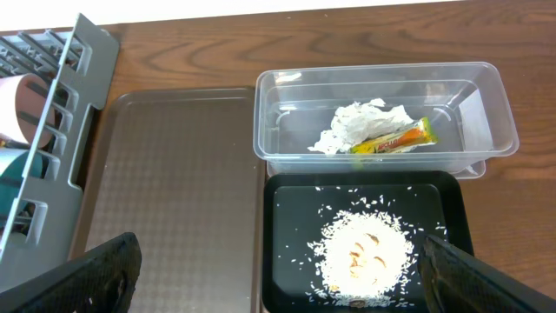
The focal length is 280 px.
<question>Which side would I find the black tray near (x=429, y=203) on relative to my fingers, left or right?</question>
<answer>right</answer>
<question>The black tray near (x=429, y=203): how far in front of the fingers, along the direction the hand points, in cm?</question>
<answer>27.2</answer>
